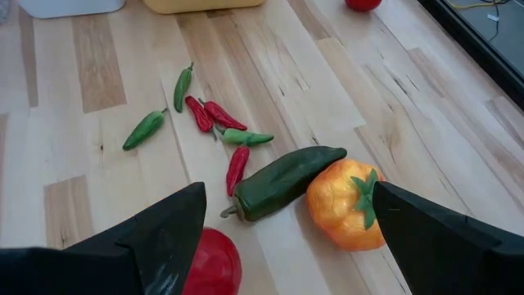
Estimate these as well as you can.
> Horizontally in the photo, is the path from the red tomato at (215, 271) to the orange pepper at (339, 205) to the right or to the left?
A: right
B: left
A
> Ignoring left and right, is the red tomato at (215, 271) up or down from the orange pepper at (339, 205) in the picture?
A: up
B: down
B
